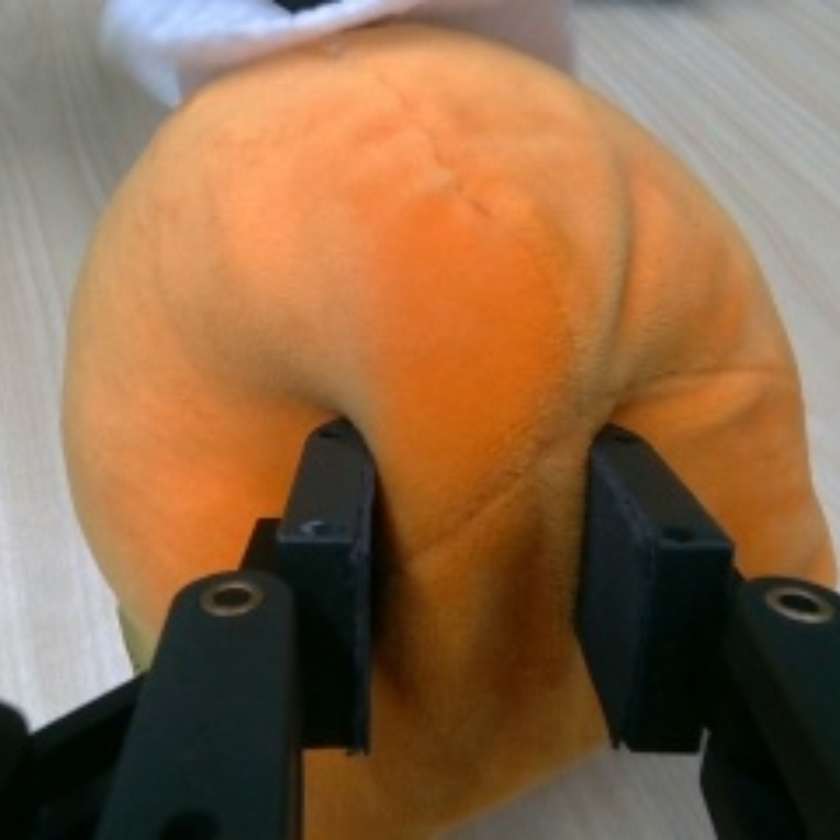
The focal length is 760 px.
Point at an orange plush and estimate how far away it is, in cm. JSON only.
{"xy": [414, 253], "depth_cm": 8.7}
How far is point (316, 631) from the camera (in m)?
0.074
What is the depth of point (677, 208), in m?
0.099
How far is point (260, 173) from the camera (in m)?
0.094
